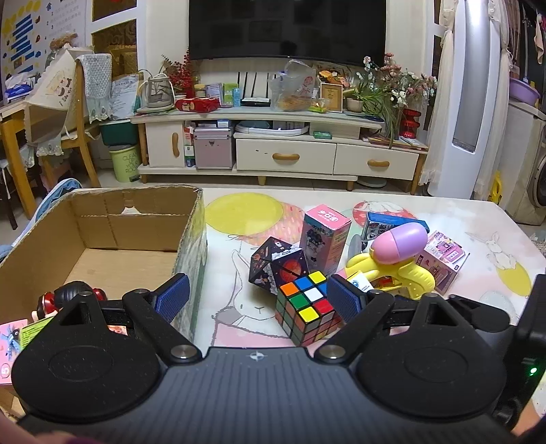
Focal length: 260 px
Can you tell how far pixel (247, 220) is from the camera? A rough figure will do.
Looks like 0.41 m.

From the camera's point of view, is pixel (341, 244) or pixel (68, 91) farther away?
Pixel (68, 91), I'd say.

Ranking pixel (94, 29) and pixel (274, 277) by distance from the camera, which comes out farther?
That's pixel (94, 29).

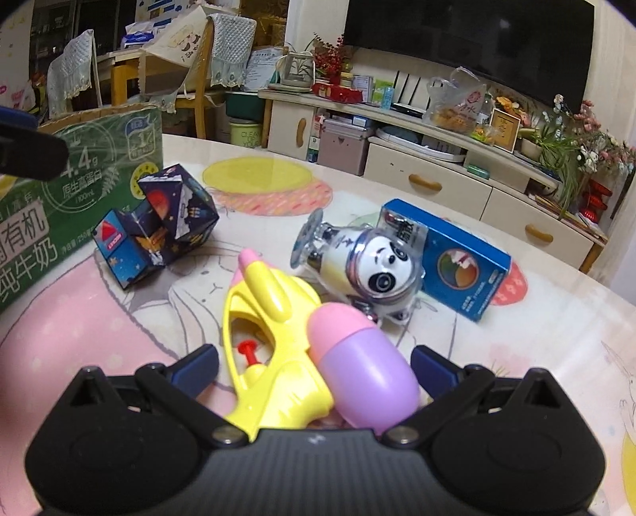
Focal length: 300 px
Can you tell how far pixel (80, 336) is from the camera? A rough figure will do.
Looks like 0.14 m.

From the camera's point of view, is pixel (284, 286) or pixel (233, 79) farther away?
Pixel (233, 79), I'd say.

Ranking pixel (425, 62) and pixel (175, 84) by distance from the camera, which comes out farther?
That's pixel (175, 84).

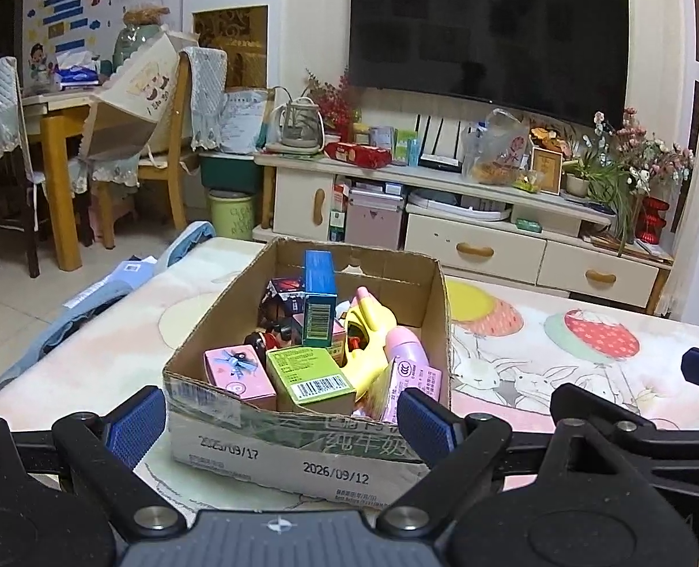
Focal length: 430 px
Can you tell how far pixel (501, 60) is from the camera? A rough figure will do.
Looks like 1.45 m.

From the camera's point of view, is pixel (454, 266) or pixel (365, 368) farther away?
Pixel (454, 266), I'd say.

Ranking pixel (28, 405) and pixel (186, 139) by distance from the camera, which comes out farther?
That's pixel (186, 139).

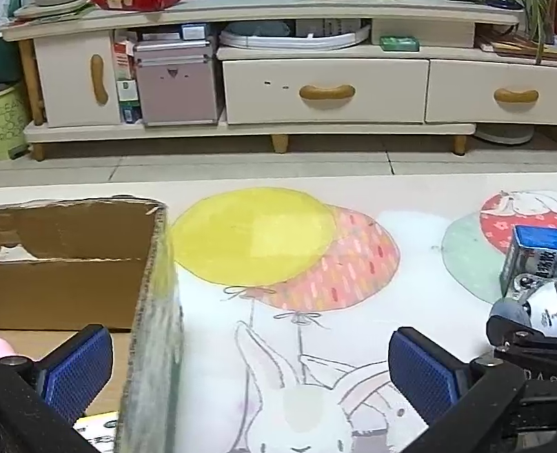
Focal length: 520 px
Can you tell how far pixel (360, 1) is from the camera? A rough figure will do.
Looks like 1.21 m.

From the camera's point of view, is pixel (145, 52) or pixel (414, 195) farther away?
Pixel (145, 52), I'd say.

Ranking pixel (362, 442) and pixel (433, 8) by distance from the camera, which comes out farther?
That's pixel (433, 8).

